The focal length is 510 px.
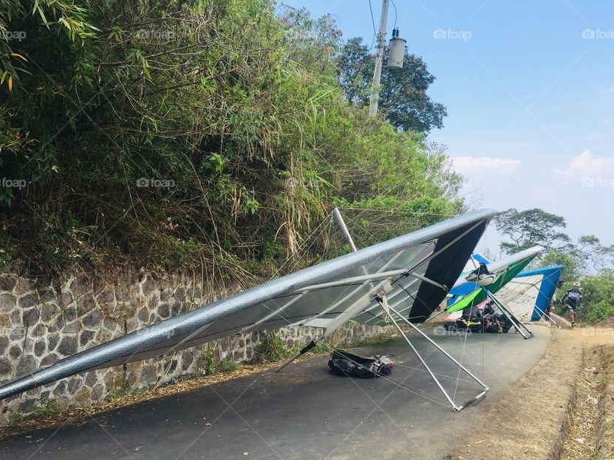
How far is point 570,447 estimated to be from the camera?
546cm

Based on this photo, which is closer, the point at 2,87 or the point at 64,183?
the point at 2,87

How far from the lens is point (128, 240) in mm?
6698

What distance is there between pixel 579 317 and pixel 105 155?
22.8 metres

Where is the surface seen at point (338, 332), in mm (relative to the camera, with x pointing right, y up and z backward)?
(729, -2397, -12125)

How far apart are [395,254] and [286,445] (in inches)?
90.8

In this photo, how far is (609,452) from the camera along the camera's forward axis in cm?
504

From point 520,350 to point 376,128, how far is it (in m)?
6.87

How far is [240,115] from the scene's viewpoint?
22.0 ft

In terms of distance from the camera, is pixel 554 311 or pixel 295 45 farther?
pixel 554 311

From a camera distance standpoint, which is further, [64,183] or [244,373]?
[244,373]

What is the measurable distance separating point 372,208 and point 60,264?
297 inches

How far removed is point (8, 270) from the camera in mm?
5334

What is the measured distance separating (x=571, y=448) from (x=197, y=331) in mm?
4061

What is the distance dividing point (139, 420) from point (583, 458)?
4.61 meters

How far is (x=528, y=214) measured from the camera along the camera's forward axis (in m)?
40.7

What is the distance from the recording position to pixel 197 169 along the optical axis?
24.5 ft

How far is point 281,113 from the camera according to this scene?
748 centimetres

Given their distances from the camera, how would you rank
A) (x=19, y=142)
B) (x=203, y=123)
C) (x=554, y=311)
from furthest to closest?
(x=554, y=311), (x=203, y=123), (x=19, y=142)

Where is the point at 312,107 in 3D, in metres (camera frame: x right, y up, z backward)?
(0.08, 1.84, -7.69)

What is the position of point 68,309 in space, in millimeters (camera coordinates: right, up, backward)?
(-2823, -945, -6004)

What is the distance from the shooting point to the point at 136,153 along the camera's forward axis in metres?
6.32

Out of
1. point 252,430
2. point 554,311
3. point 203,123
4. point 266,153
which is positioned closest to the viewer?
point 252,430
